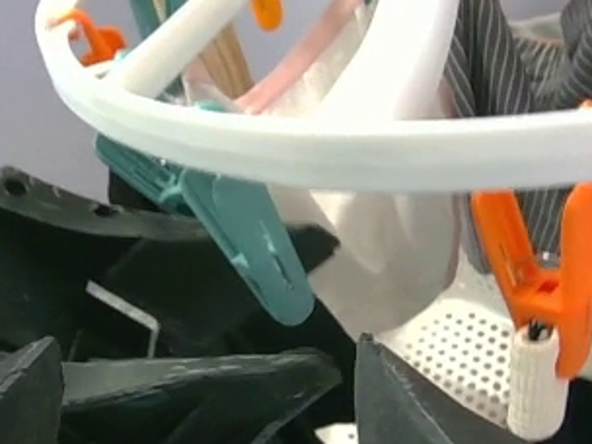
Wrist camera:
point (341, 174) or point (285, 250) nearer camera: point (341, 174)
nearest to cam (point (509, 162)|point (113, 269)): point (509, 162)
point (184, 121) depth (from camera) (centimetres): 19.9
